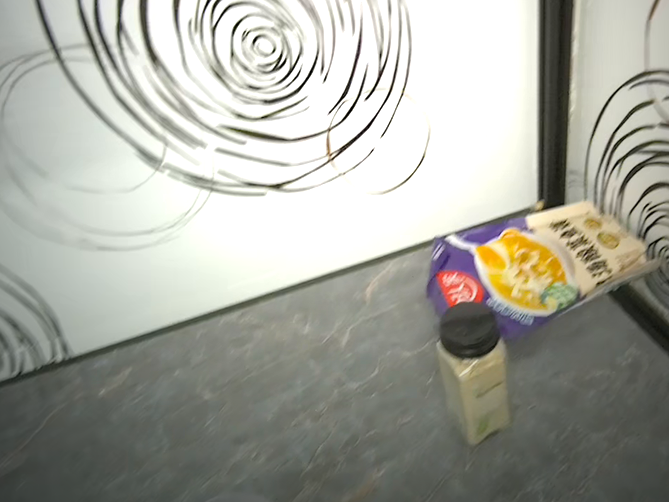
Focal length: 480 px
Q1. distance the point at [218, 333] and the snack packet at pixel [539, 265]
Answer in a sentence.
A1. The point at [218, 333] and the snack packet at pixel [539, 265] are 35.8 centimetres apart.

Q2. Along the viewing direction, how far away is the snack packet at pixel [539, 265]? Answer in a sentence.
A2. The camera is separated from the snack packet at pixel [539, 265] by 47.0 centimetres.

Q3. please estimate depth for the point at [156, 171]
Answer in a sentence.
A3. The point at [156, 171] lies at roughly 56.5 centimetres from the camera.

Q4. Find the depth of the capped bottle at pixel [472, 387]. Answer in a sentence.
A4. The capped bottle at pixel [472, 387] is at a depth of 31.8 centimetres.

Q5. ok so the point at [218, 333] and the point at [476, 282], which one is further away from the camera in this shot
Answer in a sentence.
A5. Between the point at [218, 333] and the point at [476, 282], the more distant from the lens is the point at [218, 333].

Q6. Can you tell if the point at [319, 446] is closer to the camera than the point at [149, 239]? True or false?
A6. True.

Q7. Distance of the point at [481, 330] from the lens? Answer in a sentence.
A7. The point at [481, 330] has a depth from the camera of 30.7 centimetres.

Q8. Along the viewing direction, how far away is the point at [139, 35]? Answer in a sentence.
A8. In this image, the depth of the point at [139, 35] is roughly 50.5 centimetres.

